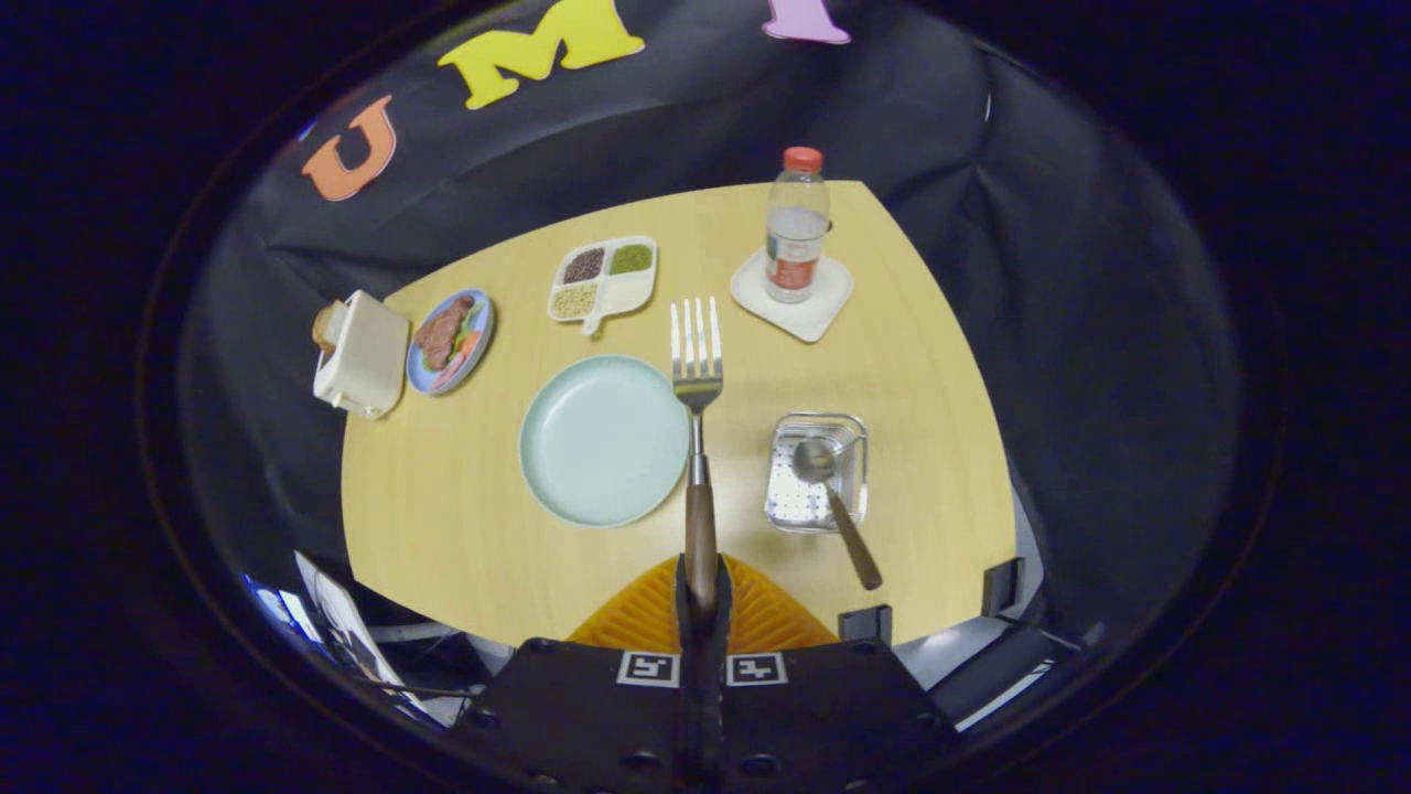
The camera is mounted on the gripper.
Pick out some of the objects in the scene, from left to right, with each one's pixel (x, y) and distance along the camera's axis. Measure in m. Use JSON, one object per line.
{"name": "blue oval plate", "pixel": [480, 319], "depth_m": 0.451}
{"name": "light blue plate", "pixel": [605, 441], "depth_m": 0.373}
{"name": "white divided dish", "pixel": [623, 293], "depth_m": 0.448}
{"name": "plastic bottle", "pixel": [797, 217], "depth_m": 0.280}
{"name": "white divided dish", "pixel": [808, 320], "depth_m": 0.403}
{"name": "spoon with wooden handle", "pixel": [814, 461], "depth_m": 0.322}

